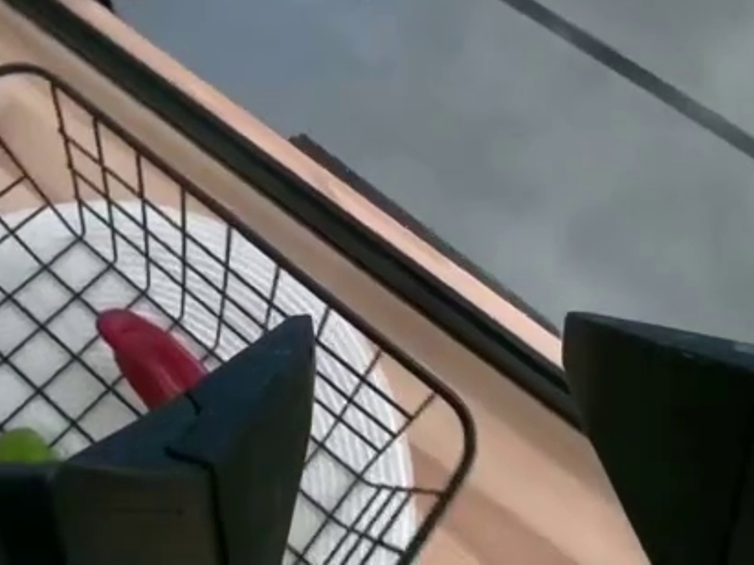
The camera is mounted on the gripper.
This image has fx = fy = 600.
Q: From the camera's perspective, if the gripper moves sideways to knock the green lime-like fruit at column 19, row 446 aside, is the gripper side closest to the green lime-like fruit at column 19, row 446 its left or right?
A: Left.
Q: Told to pick the object farther left in the photo, which should the robot choose: the green lime-like fruit at column 19, row 446 or the red chili at column 162, row 371?
A: The green lime-like fruit.
Q: In standard image coordinates, is the x value of the red chili at column 162, row 371 less than half the image width?
A: Yes.
Q: Splitting the image down the middle, would the right piece hold less or more of the basket at column 48, row 232 than the left piece?
A: Less.
